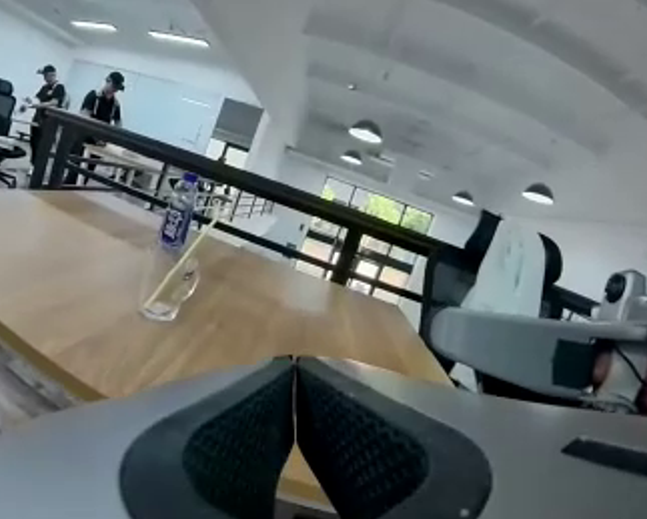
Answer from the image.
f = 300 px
Is the spot at pixel x=361, y=5 nearer to the point the photo was taken from than the spot at pixel x=169, y=101?

Yes.

The spot at pixel x=497, y=141 vs the spot at pixel x=227, y=19: is the first one nearer the camera?

No.

how far away is the spot at pixel x=133, y=99 from the camera in this shot
Measure in metres. Leave out the unit.

4.67

Looking at this photo, what's the depth of the spot at pixel x=453, y=21? Measure in metres. Leave out the unit.

2.98

In the actual world, the spot at pixel x=453, y=21 is how far from the spot at pixel x=361, y=5? Measure in metres. Leave out the unit.

1.22

i need the depth for the spot at pixel x=475, y=51
Measure in metres. Leave out the unit.

3.36

Give the 3D distance separating the spot at pixel x=133, y=99 and the spot at pixel x=497, y=141. Measure in metres. Leave out the unit.

7.14

